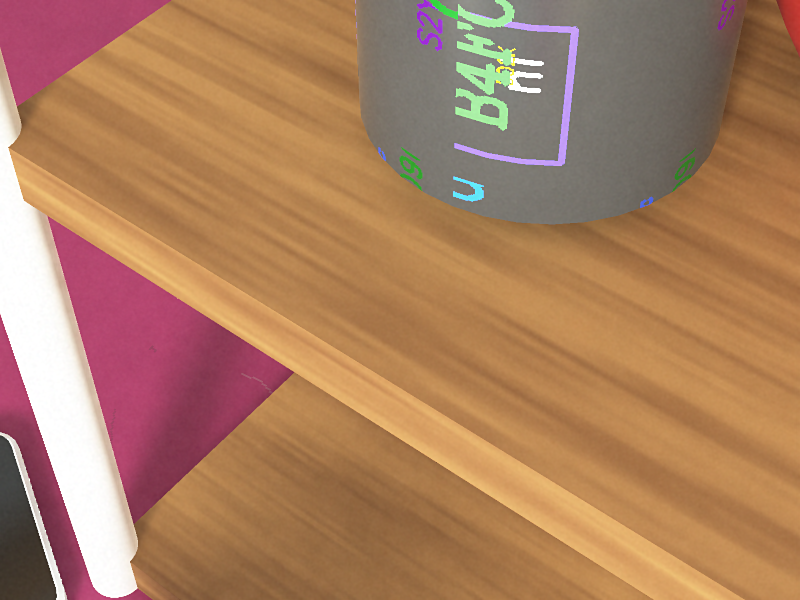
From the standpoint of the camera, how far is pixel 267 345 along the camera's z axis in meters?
0.27

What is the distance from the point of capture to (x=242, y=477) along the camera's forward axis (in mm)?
429

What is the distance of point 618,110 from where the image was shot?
0.24 meters

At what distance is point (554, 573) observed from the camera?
40.5 centimetres

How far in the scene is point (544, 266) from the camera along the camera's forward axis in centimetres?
26.4

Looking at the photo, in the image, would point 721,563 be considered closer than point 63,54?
Yes

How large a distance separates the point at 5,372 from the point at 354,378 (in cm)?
25.6

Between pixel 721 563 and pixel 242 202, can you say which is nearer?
pixel 721 563

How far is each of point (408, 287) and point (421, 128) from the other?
0.03 metres

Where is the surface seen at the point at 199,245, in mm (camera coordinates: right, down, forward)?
(-38, -10, 269)

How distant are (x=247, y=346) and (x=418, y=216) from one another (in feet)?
0.72

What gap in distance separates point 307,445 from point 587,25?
0.23 meters

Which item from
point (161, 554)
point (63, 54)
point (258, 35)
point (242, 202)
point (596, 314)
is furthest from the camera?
point (63, 54)

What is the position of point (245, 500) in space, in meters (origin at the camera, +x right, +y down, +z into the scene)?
(-0.047, 0.061, 0.423)

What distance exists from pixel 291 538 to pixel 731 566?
8.37 inches

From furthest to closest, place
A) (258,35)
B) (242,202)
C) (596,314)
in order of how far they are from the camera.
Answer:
(258,35) > (242,202) > (596,314)

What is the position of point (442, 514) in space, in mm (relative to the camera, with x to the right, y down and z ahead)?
(13, 64, 419)

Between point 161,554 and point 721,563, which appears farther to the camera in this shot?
point 161,554

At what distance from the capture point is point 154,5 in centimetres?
61.2

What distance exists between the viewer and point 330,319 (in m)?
0.26

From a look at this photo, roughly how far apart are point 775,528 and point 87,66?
0.572ft

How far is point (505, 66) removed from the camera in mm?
237

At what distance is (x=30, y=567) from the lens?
41.7 cm
